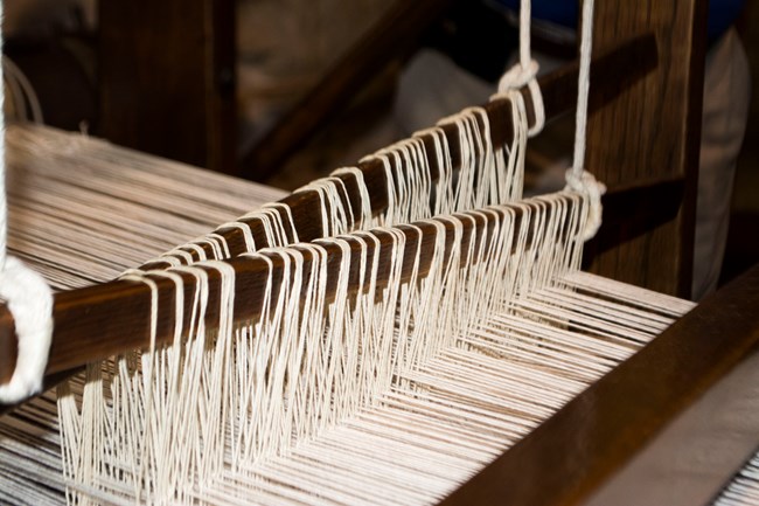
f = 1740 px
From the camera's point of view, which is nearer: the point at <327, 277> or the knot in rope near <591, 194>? the point at <327, 277>
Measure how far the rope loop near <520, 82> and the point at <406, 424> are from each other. 0.37 metres
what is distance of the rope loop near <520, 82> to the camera 1.49 metres
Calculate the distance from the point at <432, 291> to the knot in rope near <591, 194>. 0.22 metres
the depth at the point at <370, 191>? 1.37 metres
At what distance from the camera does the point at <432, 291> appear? 1.34 metres
